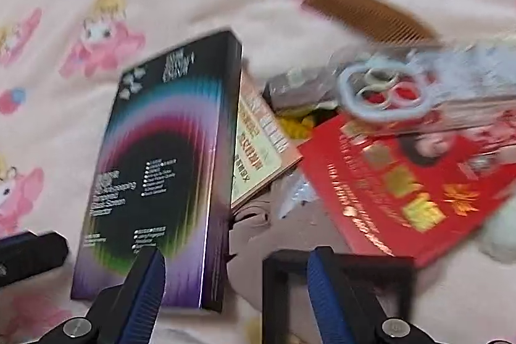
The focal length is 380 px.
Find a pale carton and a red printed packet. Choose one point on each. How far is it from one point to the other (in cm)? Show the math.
Pale carton: at (259, 147), depth ≈ 20.5 cm
Red printed packet: at (426, 178), depth ≈ 16.9 cm
Difference across the image ≈ 8.1 cm
Depth difference = 20.5 - 16.9 = 3.6 cm
Straight-line distance = √(difference across the image² + depth difference²) = √(8.1² + 3.6²) = 8.9 cm
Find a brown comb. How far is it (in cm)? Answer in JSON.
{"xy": [370, 21], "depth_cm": 25.7}
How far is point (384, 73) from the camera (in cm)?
20.8
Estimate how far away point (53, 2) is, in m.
0.365
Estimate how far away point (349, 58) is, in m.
0.222
